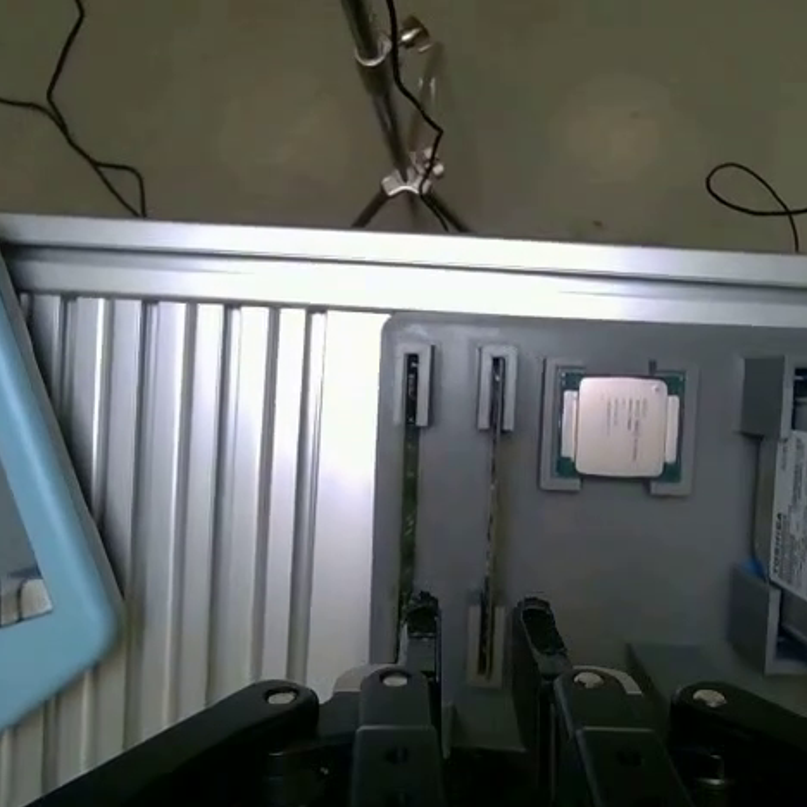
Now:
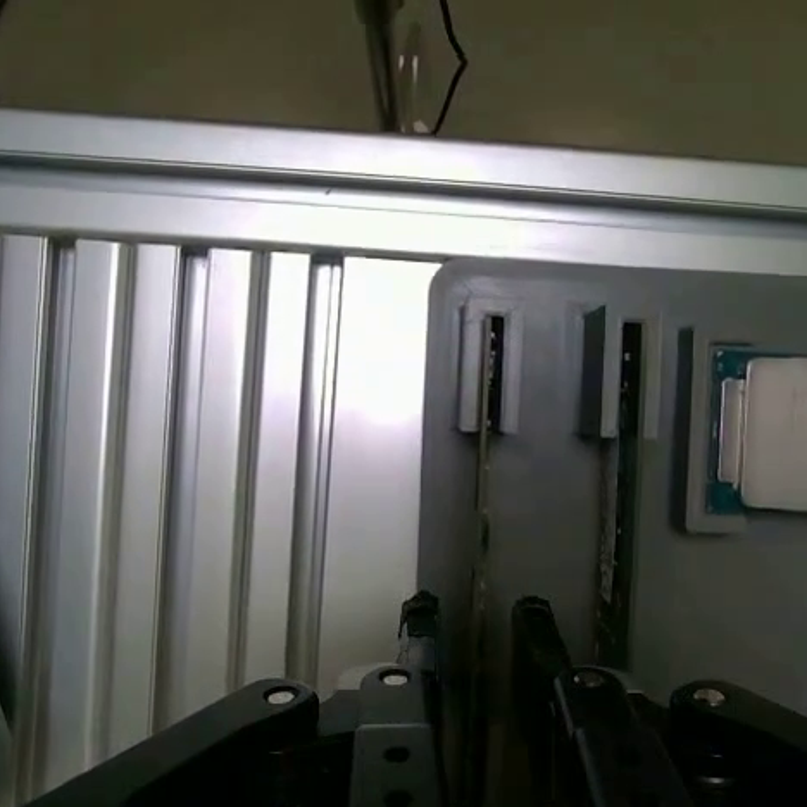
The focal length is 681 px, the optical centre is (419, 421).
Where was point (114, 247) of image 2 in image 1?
[182, 306]
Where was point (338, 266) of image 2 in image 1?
[324, 315]
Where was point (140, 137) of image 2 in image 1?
[197, 236]
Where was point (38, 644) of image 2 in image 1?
[138, 557]
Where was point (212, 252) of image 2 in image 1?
[243, 308]
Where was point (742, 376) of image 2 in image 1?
[576, 389]
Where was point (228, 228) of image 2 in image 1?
[254, 293]
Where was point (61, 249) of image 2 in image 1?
[148, 308]
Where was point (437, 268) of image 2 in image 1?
[387, 317]
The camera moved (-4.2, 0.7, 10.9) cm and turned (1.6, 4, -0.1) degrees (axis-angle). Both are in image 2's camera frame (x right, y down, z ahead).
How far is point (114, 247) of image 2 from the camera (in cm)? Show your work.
Same point in image 1: (182, 306)
Lens distortion: small
Without the rotation = (182, 306) rotated by (-1.6, -4, 0.1) degrees = (129, 322)
Parallax in y = 322 - 247 = 75 px
Pixels from centre = 322 - 421 = -99 px
Depth = (focal length * move down - pixels from centre * move ahead) / parallax = (681 * 0.7 - (-99) * 10.9) / 75 = (476.7 - (-1079.1)) / 75 = 1555.8 / 75 = 20.7 cm
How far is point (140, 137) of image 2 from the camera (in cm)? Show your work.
Same point in image 1: (197, 236)
Lens distortion: small
Without the rotation = (197, 236) rotated by (-1.6, -4, 0.1) degrees = (145, 251)
Parallax in y = 251 - 137 = 114 px
Pixels from centre = 251 - 421 = -170 px
Depth = (focal length * move down - pixels from centre * move ahead) / parallax = (681 * 0.7 - (-170) * 10.9) / 114 = (476.7 - (-1853)) / 114 = 2329.7 / 114 = 20.4 cm
